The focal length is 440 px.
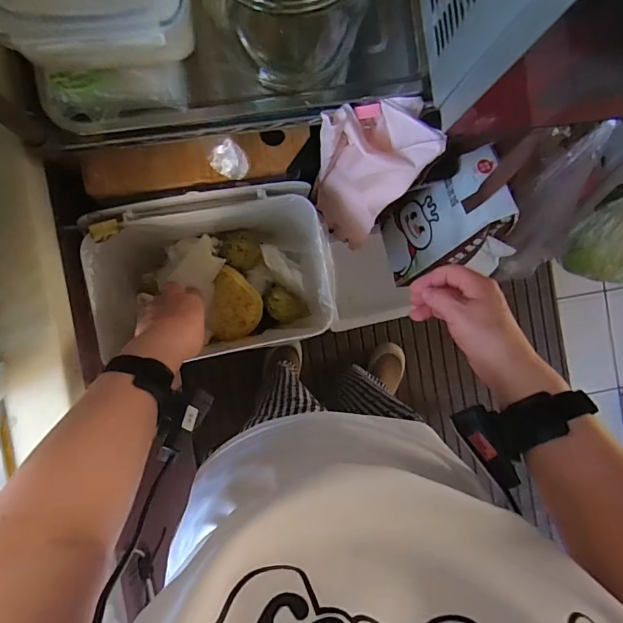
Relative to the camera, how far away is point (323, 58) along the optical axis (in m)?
0.398

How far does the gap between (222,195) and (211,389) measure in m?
0.797

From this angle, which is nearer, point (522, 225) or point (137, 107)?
point (137, 107)

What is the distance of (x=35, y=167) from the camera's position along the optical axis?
0.433m

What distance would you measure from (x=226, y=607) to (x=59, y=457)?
0.182 metres

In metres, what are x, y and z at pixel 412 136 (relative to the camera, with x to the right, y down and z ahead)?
(0.102, -0.177, 0.449)

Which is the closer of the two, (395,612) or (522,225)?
(395,612)

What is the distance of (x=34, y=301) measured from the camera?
0.425 metres

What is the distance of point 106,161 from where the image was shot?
0.478 meters

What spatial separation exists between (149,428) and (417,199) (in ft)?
1.824

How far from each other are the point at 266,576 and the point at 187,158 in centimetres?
42.5

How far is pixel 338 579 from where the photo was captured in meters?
0.216

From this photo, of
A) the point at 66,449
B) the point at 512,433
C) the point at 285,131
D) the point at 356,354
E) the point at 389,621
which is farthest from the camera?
the point at 356,354

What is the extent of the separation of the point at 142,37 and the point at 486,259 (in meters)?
0.558

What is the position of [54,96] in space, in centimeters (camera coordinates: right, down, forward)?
(-23.5, -19.6, 40.4)

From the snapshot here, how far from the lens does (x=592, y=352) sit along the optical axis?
1334 millimetres

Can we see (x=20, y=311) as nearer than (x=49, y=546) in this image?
No

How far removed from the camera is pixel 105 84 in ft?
1.299

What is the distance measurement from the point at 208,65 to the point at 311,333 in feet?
1.042

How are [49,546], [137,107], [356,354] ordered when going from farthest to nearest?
[356,354], [137,107], [49,546]

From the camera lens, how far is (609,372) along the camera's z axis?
132.7cm

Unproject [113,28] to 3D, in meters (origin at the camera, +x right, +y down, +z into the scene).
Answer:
(-0.141, -0.202, 0.315)

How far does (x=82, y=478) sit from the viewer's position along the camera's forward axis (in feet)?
1.027
